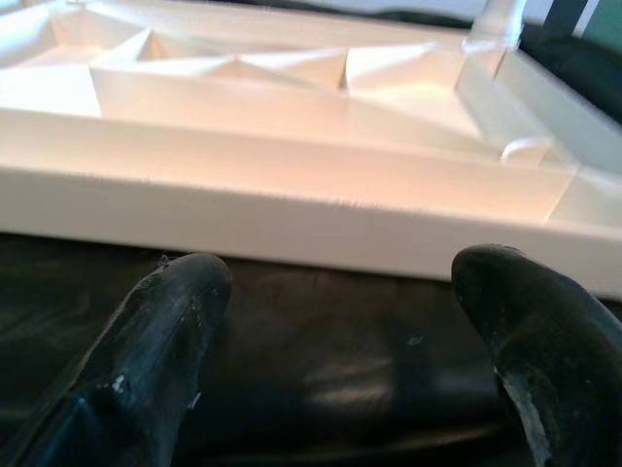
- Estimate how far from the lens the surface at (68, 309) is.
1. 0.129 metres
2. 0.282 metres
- 1
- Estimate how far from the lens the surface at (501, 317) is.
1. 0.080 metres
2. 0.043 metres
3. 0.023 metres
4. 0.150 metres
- 1
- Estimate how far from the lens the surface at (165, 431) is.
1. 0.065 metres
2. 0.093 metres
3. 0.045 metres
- 1
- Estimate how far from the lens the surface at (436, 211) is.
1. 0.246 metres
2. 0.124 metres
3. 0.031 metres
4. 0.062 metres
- 2
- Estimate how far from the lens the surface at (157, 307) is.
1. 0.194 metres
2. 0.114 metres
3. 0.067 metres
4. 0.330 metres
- 3
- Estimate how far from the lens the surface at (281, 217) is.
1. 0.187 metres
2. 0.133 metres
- 2
